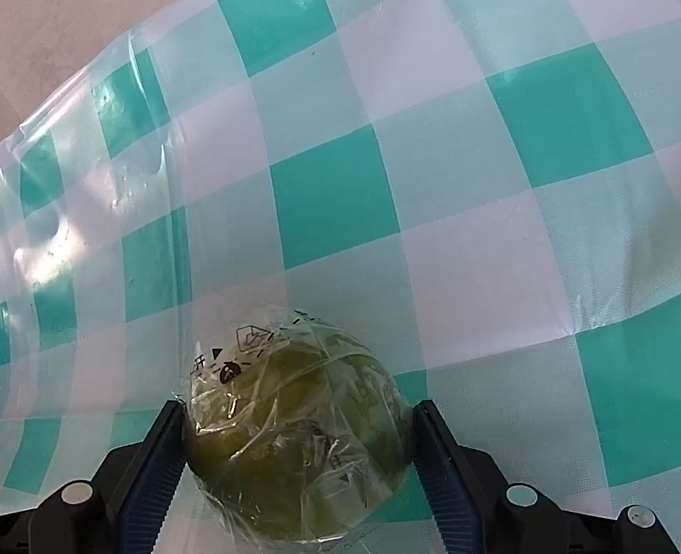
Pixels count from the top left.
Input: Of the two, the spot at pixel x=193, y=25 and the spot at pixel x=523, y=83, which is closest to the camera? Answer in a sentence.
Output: The spot at pixel x=523, y=83 is in front.
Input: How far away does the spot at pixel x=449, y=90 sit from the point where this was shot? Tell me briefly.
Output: Approximately 0.176 metres.
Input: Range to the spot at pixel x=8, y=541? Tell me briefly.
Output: Maybe 0.052 metres.
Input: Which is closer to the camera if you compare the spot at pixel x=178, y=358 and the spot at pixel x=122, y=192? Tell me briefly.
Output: The spot at pixel x=178, y=358, it seems.
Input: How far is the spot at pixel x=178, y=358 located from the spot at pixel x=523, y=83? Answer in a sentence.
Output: I get 0.213 metres.
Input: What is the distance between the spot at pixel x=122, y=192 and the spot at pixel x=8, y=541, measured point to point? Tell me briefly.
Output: ~0.242 metres
